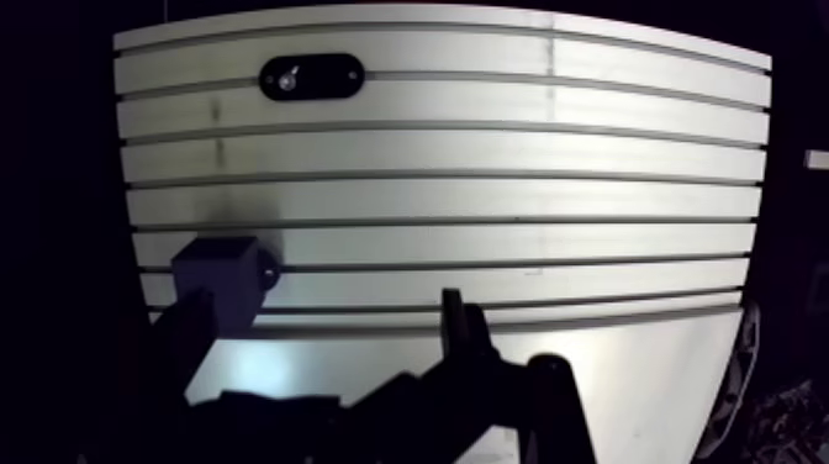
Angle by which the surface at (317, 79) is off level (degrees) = 3
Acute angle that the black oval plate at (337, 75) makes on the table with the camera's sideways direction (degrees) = 0
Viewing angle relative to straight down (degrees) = 17
